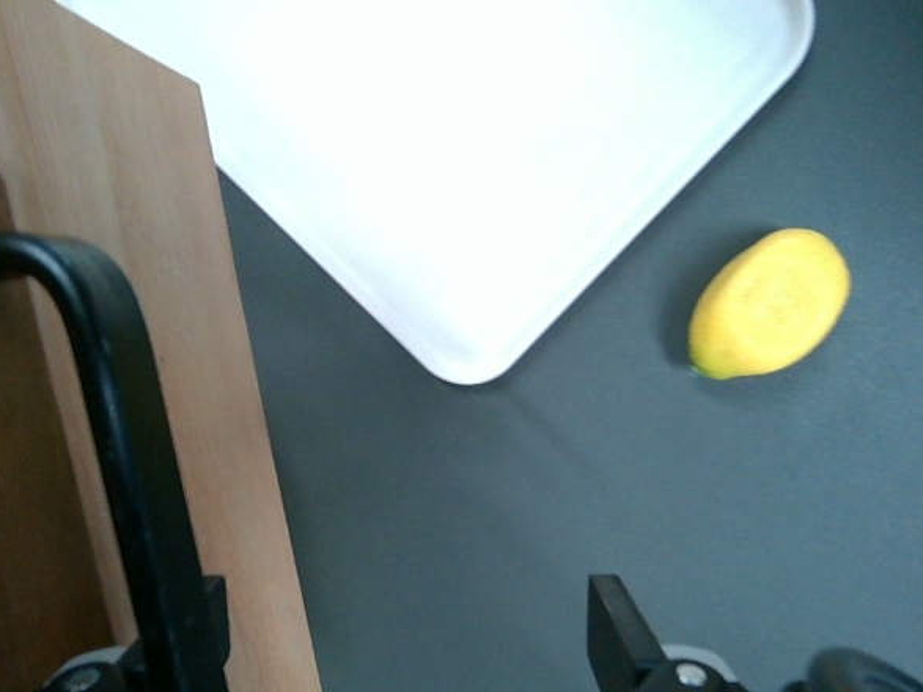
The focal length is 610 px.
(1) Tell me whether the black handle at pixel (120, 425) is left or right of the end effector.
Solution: left
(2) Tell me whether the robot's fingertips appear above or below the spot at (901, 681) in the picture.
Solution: above
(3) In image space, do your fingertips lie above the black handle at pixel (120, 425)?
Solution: no
